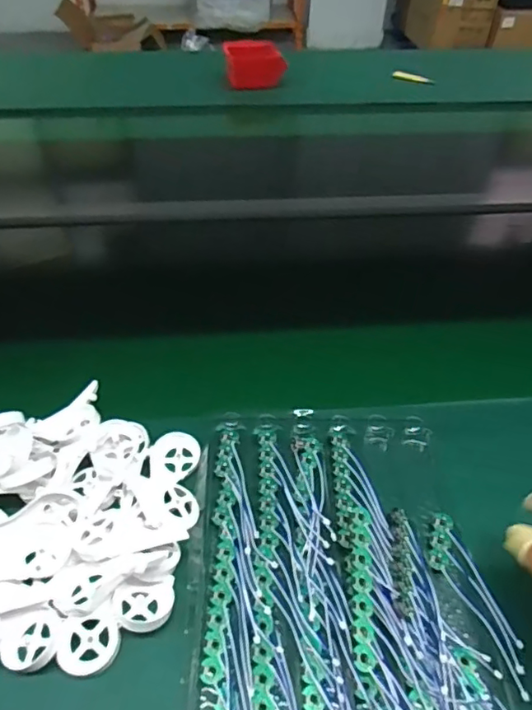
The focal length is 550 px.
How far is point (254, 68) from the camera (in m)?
1.238
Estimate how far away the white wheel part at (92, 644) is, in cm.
40.5
